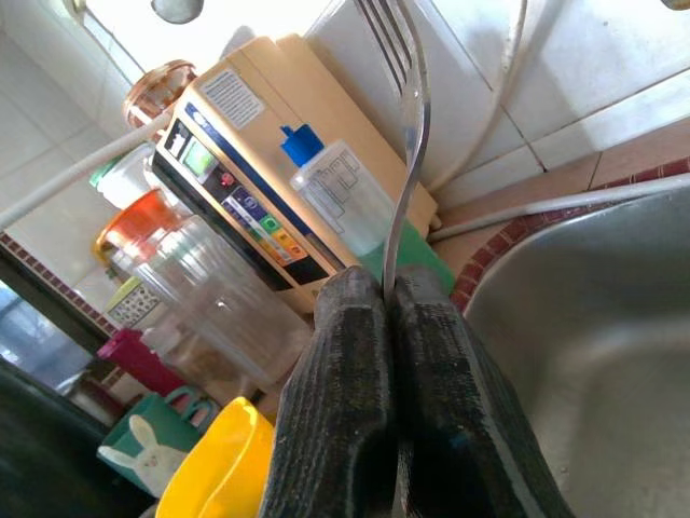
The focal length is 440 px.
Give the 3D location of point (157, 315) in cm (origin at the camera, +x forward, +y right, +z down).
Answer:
(48.4, -20.8, 6.9)

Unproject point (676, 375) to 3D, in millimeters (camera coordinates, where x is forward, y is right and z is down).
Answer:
(350, 269, 98)

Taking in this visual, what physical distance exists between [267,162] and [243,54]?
107 mm

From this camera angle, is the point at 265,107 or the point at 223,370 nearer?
the point at 265,107

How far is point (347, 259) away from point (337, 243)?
19mm

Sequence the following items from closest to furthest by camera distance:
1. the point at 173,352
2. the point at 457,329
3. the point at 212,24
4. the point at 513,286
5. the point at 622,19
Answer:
the point at 457,329 → the point at 622,19 → the point at 513,286 → the point at 173,352 → the point at 212,24

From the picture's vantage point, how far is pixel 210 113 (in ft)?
1.24

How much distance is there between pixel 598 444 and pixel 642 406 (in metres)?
0.05

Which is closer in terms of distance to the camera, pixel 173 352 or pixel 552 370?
pixel 552 370

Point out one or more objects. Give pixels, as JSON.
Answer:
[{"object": "slim silver metal fork", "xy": [409, 130]}]

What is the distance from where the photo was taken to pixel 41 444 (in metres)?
0.47

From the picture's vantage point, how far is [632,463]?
0.33 metres

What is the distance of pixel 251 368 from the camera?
0.46 meters

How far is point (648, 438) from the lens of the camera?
1.099 feet

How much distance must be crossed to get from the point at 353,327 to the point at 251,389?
46.9 cm

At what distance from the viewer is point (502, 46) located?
38.3 centimetres

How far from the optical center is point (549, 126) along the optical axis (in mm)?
409

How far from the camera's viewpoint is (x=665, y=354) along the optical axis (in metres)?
0.36
